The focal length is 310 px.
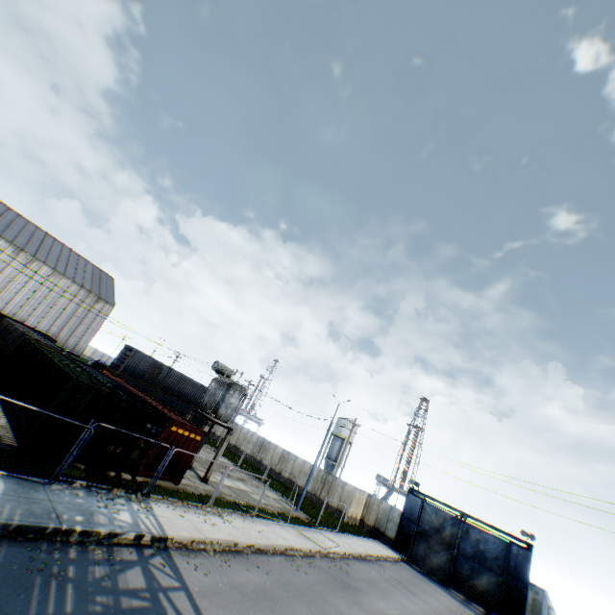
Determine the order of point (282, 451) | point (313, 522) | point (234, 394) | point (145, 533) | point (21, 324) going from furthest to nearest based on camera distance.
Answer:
point (282, 451) > point (21, 324) > point (313, 522) > point (234, 394) > point (145, 533)

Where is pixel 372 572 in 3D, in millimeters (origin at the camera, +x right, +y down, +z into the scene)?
(4255, 17367, 20172)

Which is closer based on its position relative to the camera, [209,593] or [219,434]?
[209,593]

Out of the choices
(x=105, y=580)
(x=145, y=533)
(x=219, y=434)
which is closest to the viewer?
(x=105, y=580)

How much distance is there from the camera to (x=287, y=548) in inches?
636

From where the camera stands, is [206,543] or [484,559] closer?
[206,543]

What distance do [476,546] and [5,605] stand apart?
3551 cm

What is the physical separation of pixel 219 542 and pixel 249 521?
4.89 meters

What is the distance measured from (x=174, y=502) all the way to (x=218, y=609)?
6.42 m

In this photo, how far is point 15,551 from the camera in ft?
23.5

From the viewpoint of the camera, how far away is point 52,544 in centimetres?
796

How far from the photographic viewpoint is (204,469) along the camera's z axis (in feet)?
79.2

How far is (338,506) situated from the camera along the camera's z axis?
3338 cm

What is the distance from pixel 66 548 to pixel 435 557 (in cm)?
3360

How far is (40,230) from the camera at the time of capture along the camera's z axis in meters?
53.2

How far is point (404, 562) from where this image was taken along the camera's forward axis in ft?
93.6

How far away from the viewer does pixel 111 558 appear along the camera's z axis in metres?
8.57

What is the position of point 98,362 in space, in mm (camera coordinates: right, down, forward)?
(-24044, 6356, 35375)

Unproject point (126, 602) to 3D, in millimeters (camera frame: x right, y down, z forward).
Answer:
(-4303, 6997, 7305)

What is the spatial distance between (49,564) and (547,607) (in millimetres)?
18846

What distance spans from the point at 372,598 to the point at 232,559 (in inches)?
339

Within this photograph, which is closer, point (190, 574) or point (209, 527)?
point (190, 574)

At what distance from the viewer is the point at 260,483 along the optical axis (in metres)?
30.1
